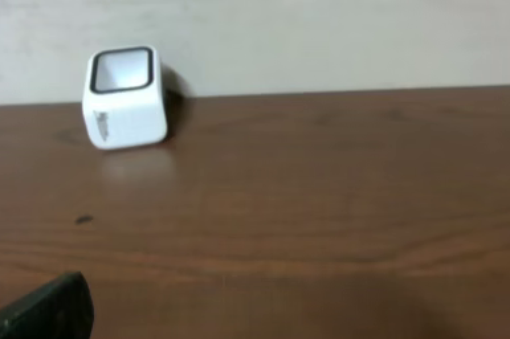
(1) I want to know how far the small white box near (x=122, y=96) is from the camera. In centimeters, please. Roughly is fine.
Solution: 47
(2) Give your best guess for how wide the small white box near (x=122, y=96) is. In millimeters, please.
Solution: 85
